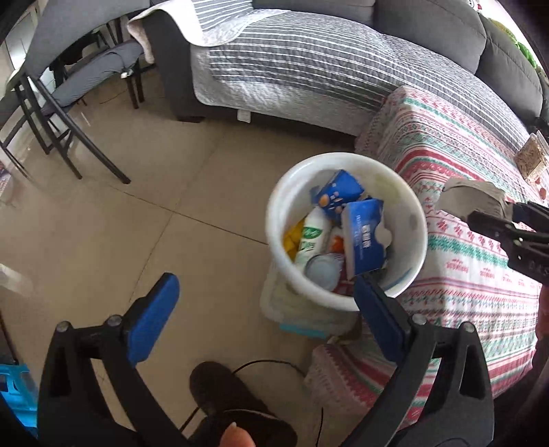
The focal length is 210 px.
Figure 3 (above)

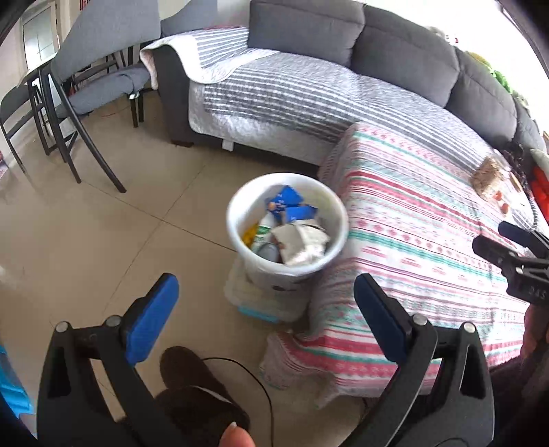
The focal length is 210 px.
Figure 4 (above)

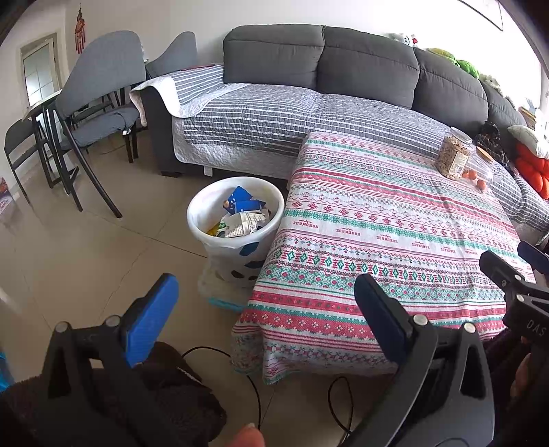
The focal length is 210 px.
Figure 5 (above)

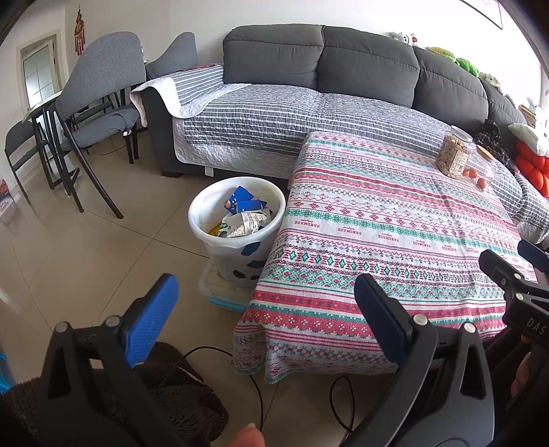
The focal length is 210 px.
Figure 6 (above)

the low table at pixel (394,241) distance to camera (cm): 30.1
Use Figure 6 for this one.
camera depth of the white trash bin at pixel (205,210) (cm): 44.3
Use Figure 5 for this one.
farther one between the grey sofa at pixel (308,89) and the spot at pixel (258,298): grey sofa at pixel (308,89)
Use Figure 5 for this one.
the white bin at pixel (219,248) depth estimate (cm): 34.2
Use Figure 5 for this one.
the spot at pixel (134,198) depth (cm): 91.7
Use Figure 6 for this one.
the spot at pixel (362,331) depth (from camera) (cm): 19.9
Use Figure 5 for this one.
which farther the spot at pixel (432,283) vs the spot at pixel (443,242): spot at pixel (443,242)
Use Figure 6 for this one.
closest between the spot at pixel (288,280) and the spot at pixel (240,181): spot at pixel (288,280)
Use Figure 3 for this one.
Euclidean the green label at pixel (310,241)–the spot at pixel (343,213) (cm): 5.8
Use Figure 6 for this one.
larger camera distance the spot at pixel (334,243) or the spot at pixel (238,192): spot at pixel (238,192)
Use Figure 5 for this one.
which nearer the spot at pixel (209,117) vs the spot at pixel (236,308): spot at pixel (236,308)
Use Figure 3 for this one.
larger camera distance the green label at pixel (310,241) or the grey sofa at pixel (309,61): grey sofa
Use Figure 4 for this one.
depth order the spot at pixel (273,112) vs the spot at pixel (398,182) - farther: spot at pixel (273,112)
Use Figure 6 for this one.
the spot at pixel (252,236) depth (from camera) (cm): 33.2
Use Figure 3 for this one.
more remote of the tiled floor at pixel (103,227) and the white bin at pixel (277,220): tiled floor
